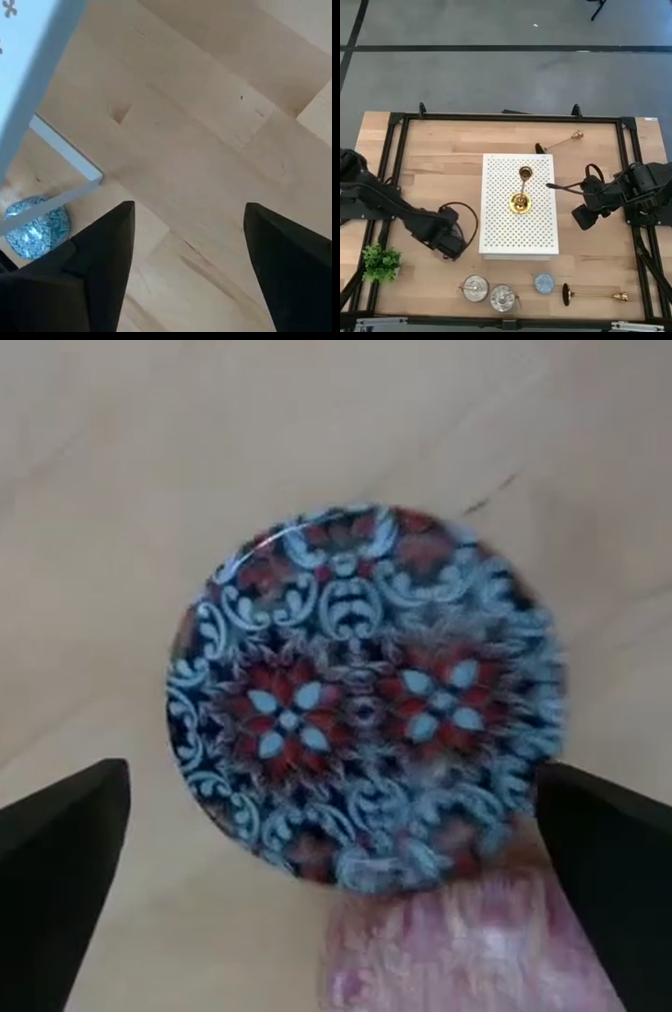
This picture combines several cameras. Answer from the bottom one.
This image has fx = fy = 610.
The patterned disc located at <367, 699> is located 2.4 cm from the end effector's fingertips.
